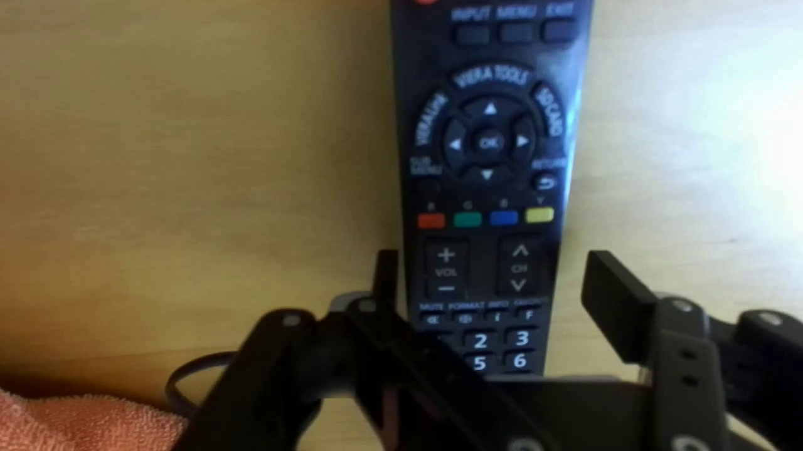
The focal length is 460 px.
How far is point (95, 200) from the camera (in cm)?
15.7
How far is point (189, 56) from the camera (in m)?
0.136
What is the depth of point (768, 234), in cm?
17.4
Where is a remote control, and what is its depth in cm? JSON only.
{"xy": [489, 55], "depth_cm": 11.5}
